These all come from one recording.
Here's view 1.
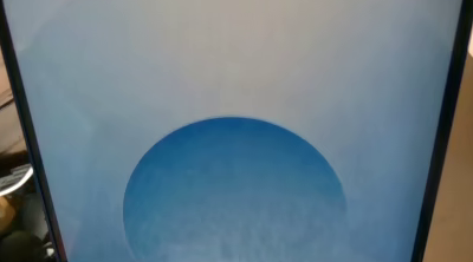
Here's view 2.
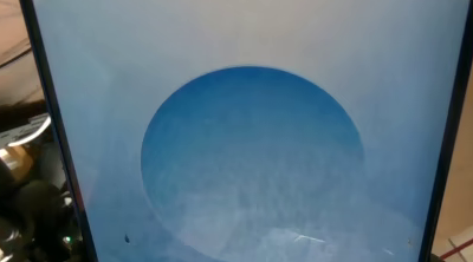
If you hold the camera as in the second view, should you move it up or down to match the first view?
up
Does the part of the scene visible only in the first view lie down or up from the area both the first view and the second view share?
up
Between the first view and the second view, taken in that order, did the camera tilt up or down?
down
